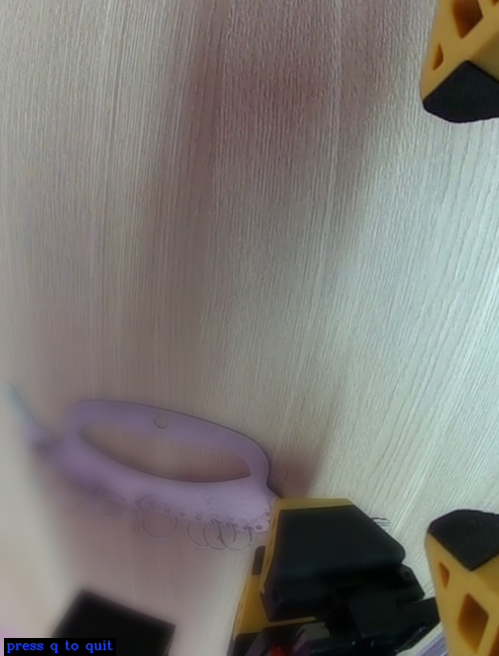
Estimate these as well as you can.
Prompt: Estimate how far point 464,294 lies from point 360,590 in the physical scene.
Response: ~13.2 cm

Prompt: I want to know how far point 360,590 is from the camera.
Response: About 15.7 cm.

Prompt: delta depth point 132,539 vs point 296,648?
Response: It's 16.2 cm farther away.

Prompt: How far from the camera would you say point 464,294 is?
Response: Roughly 18.7 cm from the viewpoint.

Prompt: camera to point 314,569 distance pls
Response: Somewhere near 15.9 cm.

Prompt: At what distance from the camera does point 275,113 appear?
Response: Its depth is about 16.9 cm.

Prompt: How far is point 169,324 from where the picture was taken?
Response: Point 169,324 sits about 21.6 cm away.

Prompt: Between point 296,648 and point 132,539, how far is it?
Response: 19.4 cm

